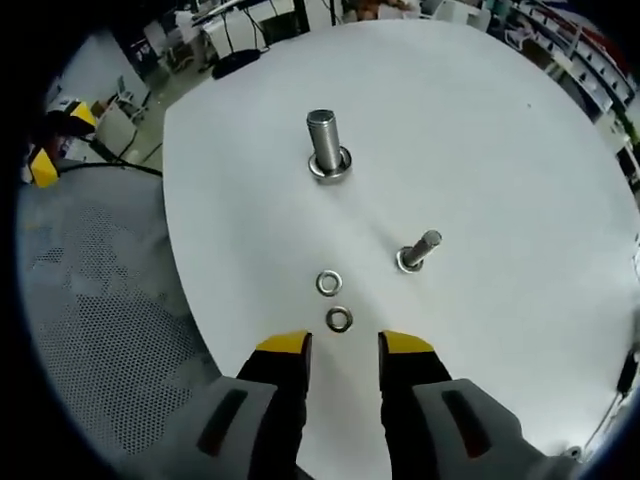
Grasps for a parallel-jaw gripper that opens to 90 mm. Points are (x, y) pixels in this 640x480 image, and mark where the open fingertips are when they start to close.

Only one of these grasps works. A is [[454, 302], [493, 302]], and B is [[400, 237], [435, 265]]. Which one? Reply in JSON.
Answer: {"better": "B", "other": "misses"}

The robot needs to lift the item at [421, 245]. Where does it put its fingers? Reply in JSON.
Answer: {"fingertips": [[402, 213], [432, 293]]}

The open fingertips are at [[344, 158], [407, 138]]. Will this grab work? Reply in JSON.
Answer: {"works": false, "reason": "finger_hits_object"}

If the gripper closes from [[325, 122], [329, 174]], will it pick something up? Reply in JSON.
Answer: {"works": true}

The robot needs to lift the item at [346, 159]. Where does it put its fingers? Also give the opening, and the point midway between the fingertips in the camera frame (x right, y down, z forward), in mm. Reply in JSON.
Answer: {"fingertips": [[292, 154], [361, 143]], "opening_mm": 53, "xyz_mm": [-5, -70, 149]}

